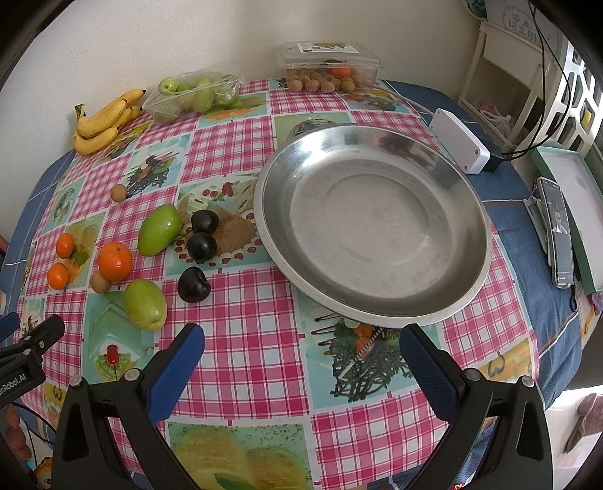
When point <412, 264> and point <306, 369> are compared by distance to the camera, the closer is point <306, 369>.
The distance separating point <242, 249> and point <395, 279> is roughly 137 mm.
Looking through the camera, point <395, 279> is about 188 mm away.
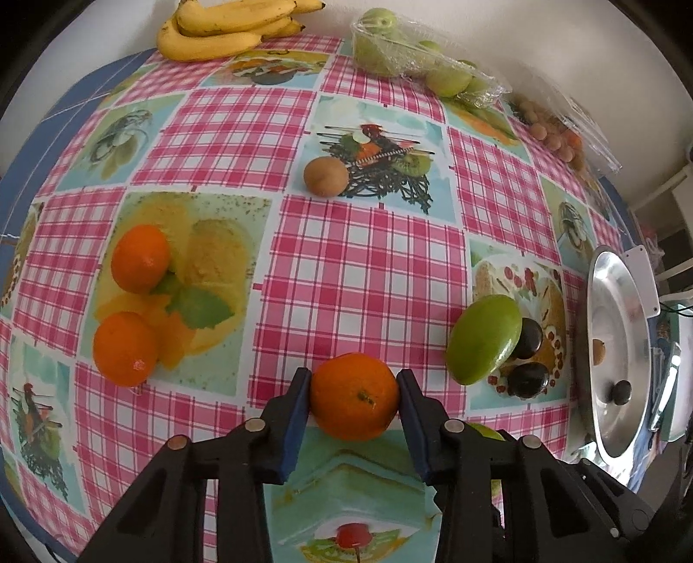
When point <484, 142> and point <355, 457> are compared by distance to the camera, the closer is point <355, 457>.
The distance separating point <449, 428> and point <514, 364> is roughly 112 mm.
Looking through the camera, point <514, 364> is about 154 mm away.
